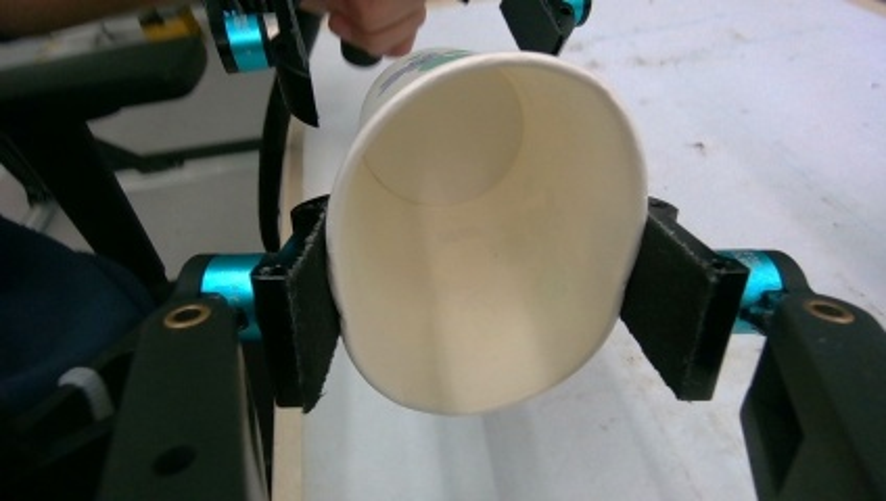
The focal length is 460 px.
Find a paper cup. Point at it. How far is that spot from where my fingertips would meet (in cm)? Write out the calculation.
Where the fingertips would meet: pixel (478, 276), depth ≈ 11.2 cm
Paper cup: pixel (487, 201), depth ≈ 14.7 cm
Ahead = object depth − fingertip depth = 14.7 − 11.2 = 3.5 cm
Right of the fingertips ≈ 0.6 cm
Down from the fingertips ≈ -2.2 cm
Total distance = √(ahead² + right² + down²) = √(3.5² + 0.6² + (-2.2)²) = 4.2 cm
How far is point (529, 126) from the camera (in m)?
0.13
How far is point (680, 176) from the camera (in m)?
0.28
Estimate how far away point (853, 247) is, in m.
0.23
